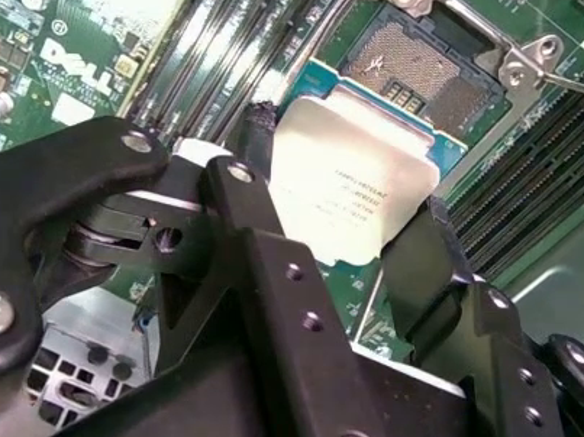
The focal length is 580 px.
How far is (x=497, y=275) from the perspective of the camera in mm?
239

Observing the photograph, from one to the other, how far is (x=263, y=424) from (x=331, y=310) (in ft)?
0.07

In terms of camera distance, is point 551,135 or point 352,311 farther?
point 352,311

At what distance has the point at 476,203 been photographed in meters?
0.22

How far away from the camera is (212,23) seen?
18.6 centimetres

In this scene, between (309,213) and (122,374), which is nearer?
(309,213)

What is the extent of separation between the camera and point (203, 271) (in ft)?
0.37

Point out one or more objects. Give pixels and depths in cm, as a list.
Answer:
- cpu [348,172]: 14.7 cm

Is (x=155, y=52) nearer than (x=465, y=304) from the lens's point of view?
No

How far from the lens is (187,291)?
0.11 meters

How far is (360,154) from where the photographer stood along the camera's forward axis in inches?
5.70

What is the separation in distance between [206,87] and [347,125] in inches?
2.98

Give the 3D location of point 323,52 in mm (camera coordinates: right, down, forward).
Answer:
(11, -55, 191)

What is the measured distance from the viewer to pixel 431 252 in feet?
0.46

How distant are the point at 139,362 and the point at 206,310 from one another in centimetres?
23.3

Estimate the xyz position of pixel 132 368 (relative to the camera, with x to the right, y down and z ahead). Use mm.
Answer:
(-86, 81, 313)

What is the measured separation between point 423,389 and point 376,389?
0.034 ft

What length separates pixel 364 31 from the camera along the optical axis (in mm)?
186
